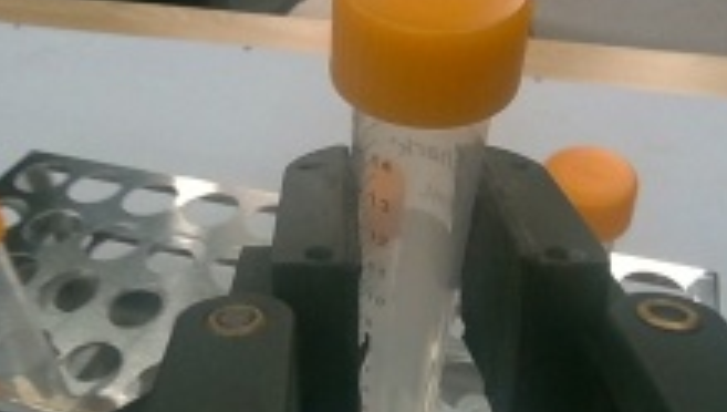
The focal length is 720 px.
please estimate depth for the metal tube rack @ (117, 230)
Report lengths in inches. 9.1
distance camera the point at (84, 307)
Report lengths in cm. 20.4
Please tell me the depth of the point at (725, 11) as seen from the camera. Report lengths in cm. 211.5
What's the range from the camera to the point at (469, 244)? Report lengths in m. 0.096
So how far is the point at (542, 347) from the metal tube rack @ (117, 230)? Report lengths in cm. 18.2
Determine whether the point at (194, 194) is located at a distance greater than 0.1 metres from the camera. yes
